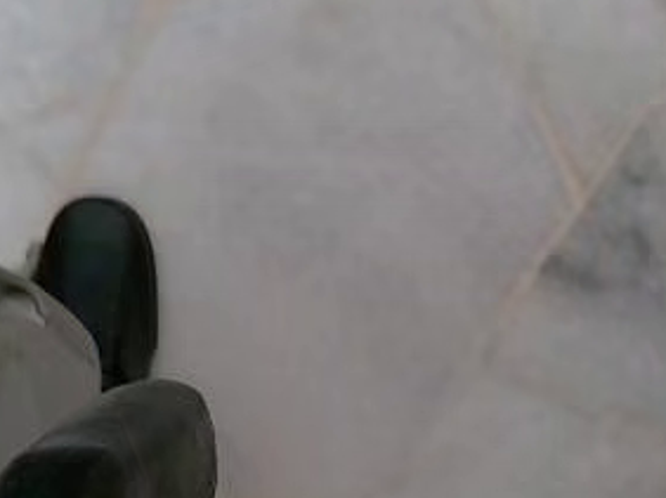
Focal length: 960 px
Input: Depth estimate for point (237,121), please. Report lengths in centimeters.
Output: roughly 61.2 cm
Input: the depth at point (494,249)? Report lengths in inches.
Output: roughly 24.7 in
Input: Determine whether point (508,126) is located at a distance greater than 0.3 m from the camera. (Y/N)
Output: Y
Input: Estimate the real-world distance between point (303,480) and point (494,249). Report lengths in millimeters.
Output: roughly 200 mm
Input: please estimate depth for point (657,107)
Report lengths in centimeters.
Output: roughly 62.8 cm
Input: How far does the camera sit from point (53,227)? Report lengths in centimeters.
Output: roughly 59.9 cm
